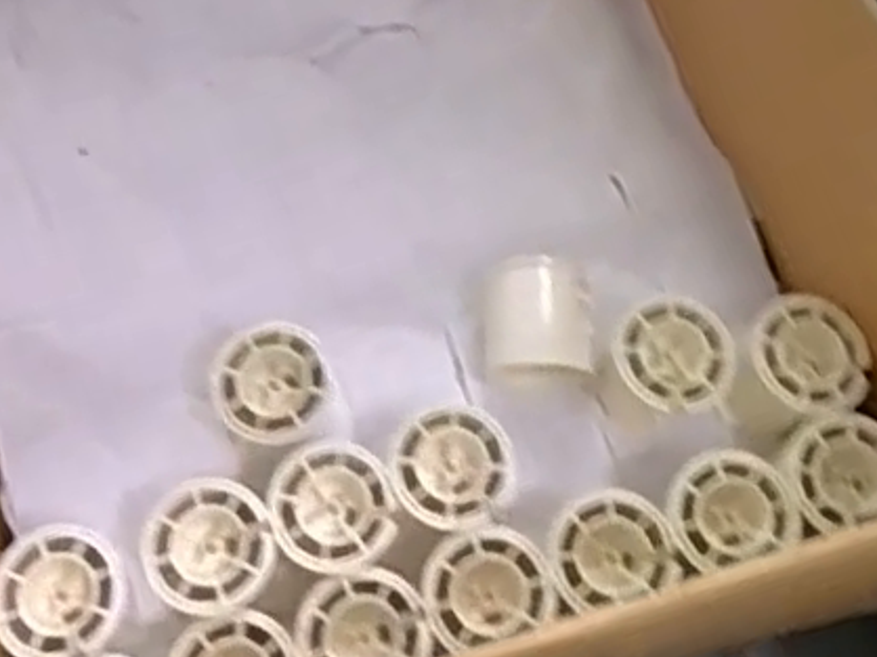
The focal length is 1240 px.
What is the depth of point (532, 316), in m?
0.57
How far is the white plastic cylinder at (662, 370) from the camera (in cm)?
59.1
